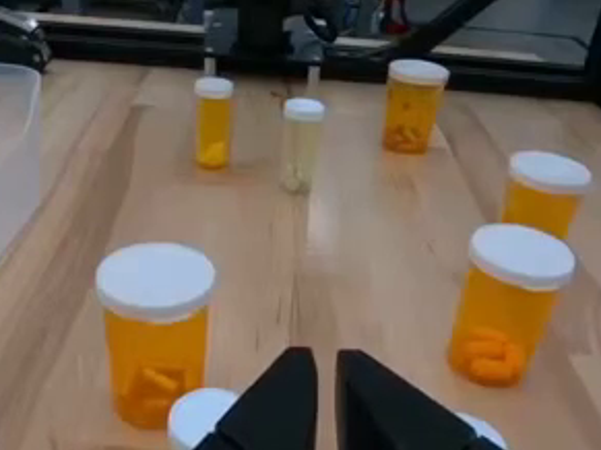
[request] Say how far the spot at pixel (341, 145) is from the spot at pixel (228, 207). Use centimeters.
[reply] 16.2 centimetres.
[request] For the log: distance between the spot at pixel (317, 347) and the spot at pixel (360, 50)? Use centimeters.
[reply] 50.9 centimetres.
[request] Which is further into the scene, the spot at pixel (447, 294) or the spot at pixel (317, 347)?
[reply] The spot at pixel (447, 294).
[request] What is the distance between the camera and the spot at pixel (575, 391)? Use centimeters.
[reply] 33.0 centimetres.
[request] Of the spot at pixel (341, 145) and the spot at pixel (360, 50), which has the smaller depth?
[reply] The spot at pixel (341, 145).
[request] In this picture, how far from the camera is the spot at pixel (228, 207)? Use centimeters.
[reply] 46.5 centimetres.
